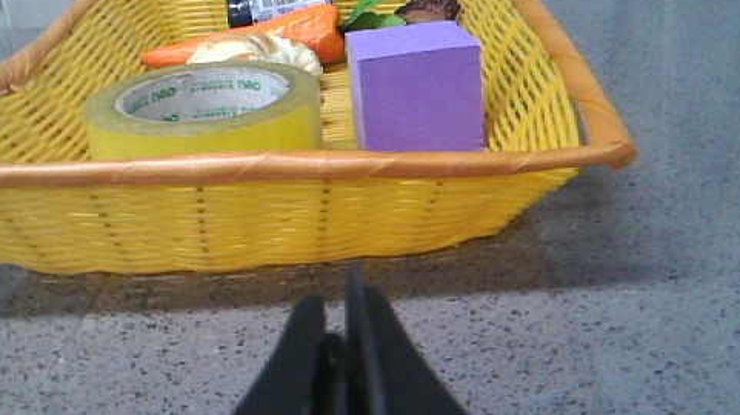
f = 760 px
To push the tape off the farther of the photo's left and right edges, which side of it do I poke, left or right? left
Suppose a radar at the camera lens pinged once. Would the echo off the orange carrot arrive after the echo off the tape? yes
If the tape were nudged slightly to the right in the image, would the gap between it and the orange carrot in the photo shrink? yes
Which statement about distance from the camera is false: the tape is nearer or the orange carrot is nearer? the orange carrot is nearer
